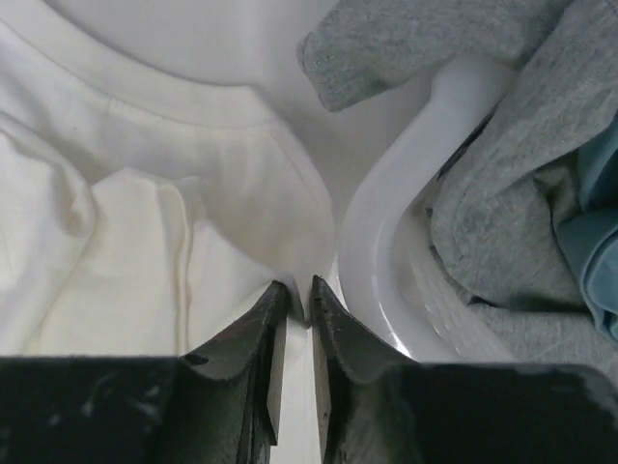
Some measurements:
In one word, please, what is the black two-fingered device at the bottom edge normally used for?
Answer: Gripping
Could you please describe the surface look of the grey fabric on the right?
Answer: Soft, heathered grey
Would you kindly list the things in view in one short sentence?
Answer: There is a white garment, a curved white plastic rim, grey fabric, teal fabric and a black gripper.
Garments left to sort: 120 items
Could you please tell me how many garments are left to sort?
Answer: There are 120 items left to sort.
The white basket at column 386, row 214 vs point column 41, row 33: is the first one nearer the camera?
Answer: yes
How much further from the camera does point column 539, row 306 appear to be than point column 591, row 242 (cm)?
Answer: about 3.0cm
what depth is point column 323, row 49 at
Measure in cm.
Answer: about 10.9cm
